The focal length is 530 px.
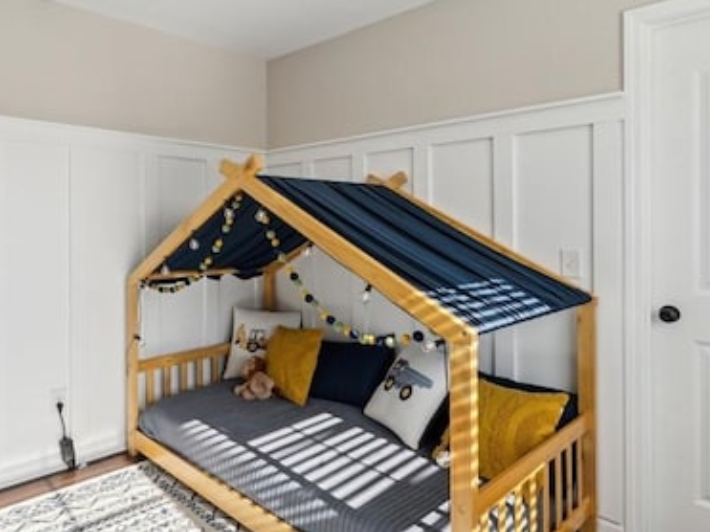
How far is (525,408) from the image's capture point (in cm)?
221

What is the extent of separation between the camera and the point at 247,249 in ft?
9.22

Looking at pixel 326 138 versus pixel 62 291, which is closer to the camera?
pixel 62 291

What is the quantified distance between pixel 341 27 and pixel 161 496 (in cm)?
274

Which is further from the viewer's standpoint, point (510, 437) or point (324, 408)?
point (324, 408)

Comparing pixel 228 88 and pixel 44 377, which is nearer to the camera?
pixel 44 377

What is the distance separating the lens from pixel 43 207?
2.52 meters

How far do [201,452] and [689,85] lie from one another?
8.43 ft

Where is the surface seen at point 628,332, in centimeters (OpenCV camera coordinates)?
(108, 25, 232)

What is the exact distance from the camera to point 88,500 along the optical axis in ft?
7.93

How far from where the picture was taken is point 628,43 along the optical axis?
2212 mm

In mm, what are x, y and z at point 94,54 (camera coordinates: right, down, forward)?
(-1480, -1200, 2725)

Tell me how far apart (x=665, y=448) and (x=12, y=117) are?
329 centimetres

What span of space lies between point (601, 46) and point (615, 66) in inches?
4.2

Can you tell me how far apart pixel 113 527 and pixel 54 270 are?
1.27m

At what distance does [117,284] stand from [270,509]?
1508mm

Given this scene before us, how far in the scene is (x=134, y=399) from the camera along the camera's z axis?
2.87 metres

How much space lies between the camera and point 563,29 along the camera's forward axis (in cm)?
238

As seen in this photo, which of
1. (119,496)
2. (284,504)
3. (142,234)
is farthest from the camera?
(142,234)

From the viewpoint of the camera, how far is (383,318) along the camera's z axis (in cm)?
305

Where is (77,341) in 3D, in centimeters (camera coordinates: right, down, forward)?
(-151, 41, 271)

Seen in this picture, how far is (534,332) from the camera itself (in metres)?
2.56

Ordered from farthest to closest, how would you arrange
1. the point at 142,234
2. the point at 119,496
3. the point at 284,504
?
the point at 142,234 → the point at 119,496 → the point at 284,504
